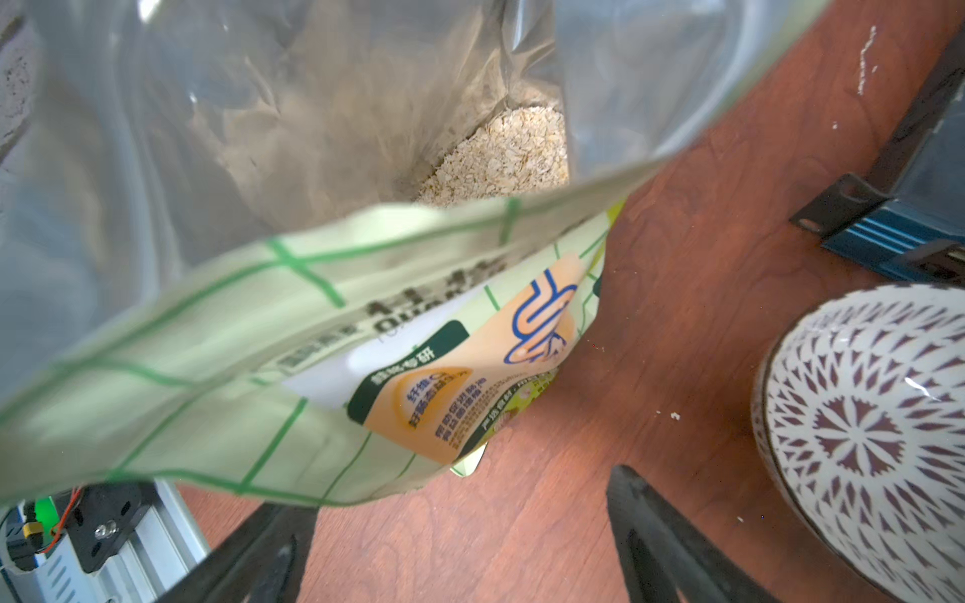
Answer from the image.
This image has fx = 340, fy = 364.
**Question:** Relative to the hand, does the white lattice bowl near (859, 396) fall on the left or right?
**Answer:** right

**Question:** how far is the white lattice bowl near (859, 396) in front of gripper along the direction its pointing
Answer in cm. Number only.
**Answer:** 3.7

